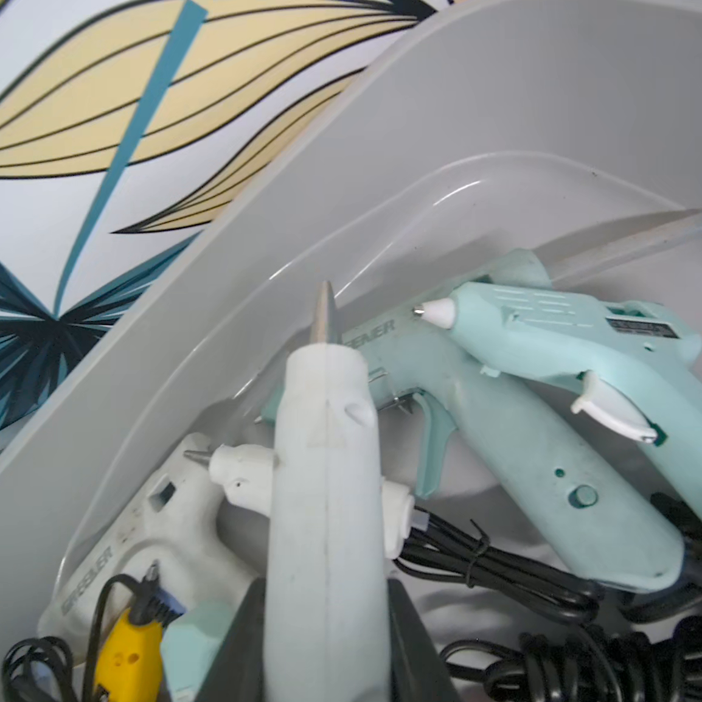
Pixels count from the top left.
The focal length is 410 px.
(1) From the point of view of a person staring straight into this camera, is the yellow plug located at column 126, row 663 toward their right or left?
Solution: right
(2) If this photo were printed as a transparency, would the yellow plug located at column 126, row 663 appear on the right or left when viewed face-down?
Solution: right
